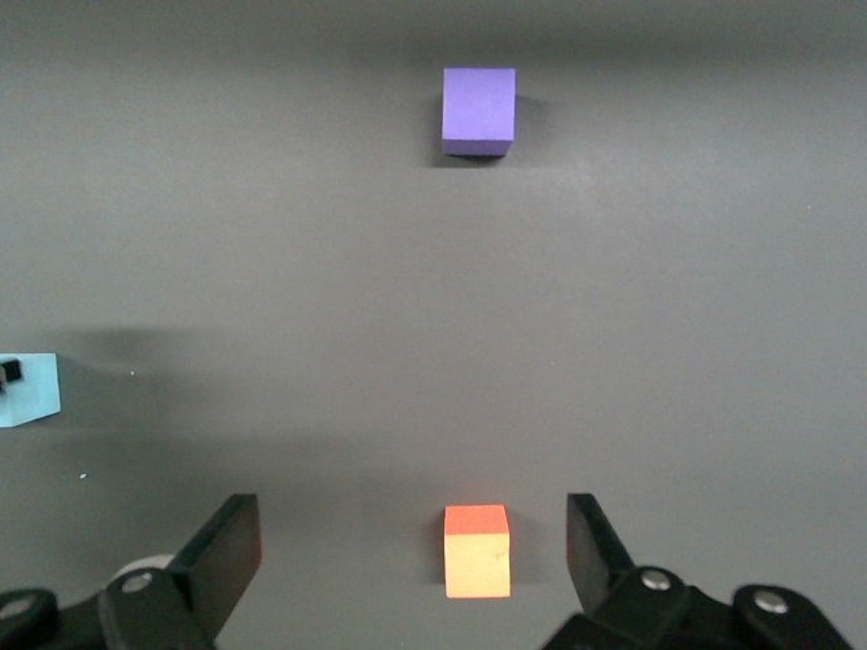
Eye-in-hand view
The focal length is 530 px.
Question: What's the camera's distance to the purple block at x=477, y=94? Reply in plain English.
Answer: The purple block at x=477, y=94 appears at a camera distance of 17.7 inches.

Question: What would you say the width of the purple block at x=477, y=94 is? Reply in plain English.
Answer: In reality, the purple block at x=477, y=94 is 2.4 inches wide.

